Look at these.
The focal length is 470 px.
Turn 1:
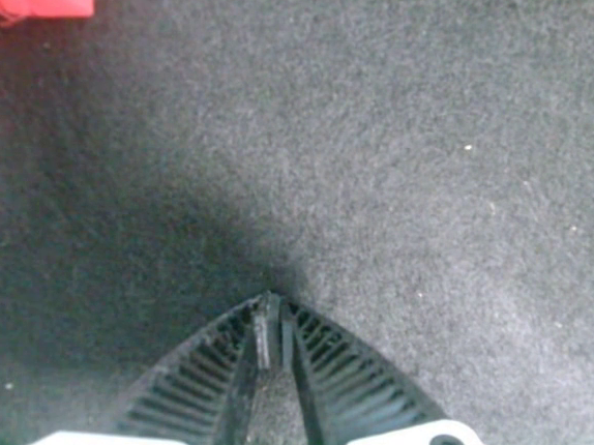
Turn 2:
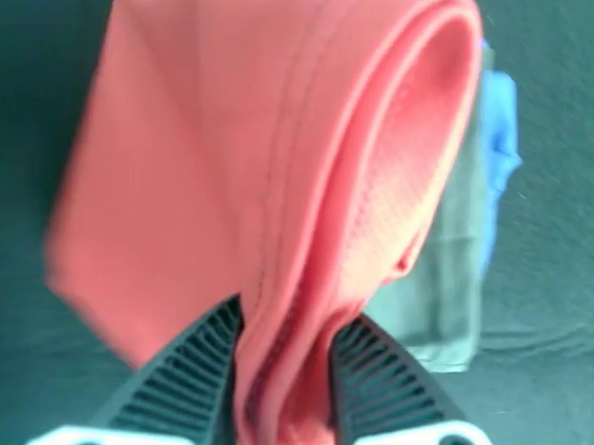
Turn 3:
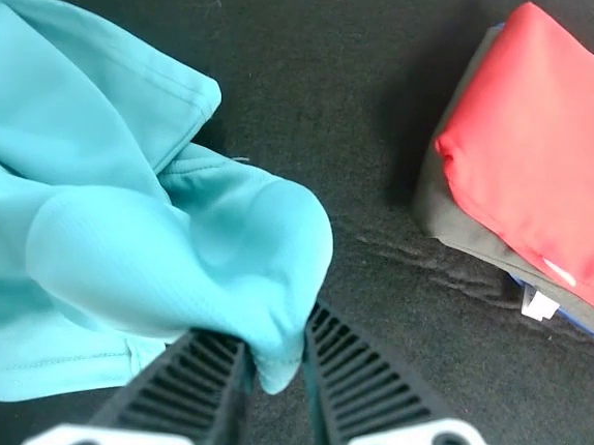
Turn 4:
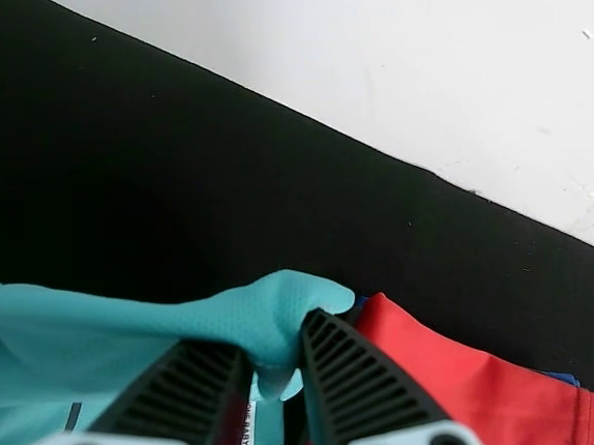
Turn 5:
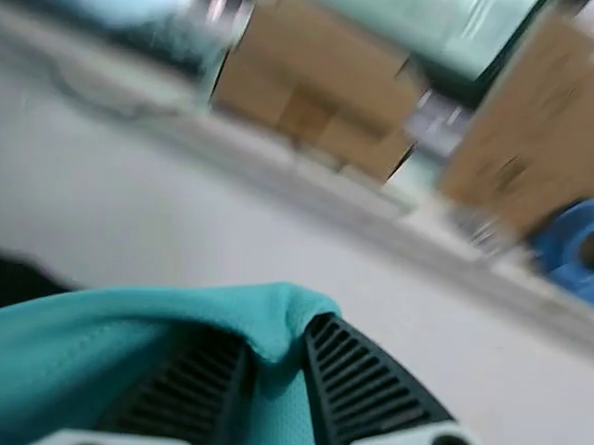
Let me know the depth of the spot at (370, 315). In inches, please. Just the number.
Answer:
23.2
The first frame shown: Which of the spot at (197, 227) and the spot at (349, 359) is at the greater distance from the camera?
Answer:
spot at (197, 227)
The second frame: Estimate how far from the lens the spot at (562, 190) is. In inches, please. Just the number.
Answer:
11.1
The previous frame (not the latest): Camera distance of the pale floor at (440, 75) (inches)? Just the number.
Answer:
14.6
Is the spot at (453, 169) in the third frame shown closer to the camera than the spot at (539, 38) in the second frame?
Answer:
Yes.
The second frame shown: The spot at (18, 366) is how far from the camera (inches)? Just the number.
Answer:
9.2
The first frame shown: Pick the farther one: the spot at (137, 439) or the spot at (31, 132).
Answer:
spot at (31, 132)
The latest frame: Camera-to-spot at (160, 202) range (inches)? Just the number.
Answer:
21.8
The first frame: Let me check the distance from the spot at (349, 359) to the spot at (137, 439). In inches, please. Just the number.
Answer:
1.8
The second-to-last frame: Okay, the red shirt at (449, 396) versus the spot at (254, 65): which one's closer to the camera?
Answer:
red shirt at (449, 396)
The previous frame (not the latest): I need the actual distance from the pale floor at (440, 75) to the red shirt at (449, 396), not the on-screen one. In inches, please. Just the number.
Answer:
9.5
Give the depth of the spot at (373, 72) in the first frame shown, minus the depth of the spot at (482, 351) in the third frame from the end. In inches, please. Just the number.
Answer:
-6.0
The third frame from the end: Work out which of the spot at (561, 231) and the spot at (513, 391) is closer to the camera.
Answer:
spot at (561, 231)
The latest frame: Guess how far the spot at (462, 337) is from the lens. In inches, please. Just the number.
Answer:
24.5
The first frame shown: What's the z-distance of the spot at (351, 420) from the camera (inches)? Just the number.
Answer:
3.5
